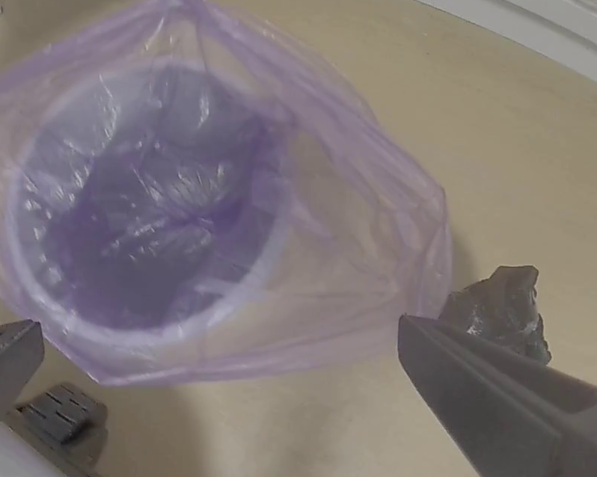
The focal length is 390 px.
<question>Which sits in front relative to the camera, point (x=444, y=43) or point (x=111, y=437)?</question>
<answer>point (x=111, y=437)</answer>
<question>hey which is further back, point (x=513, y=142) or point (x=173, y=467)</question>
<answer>point (x=513, y=142)</answer>
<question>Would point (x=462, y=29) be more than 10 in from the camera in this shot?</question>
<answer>yes</answer>
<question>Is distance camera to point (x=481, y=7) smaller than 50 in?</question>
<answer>yes</answer>
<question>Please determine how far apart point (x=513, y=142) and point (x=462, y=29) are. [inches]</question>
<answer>8.4</answer>
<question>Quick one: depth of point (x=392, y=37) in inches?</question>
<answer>22.7</answer>
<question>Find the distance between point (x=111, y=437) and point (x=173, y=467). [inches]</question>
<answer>3.4</answer>
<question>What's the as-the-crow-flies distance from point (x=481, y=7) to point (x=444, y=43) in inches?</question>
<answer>3.5</answer>
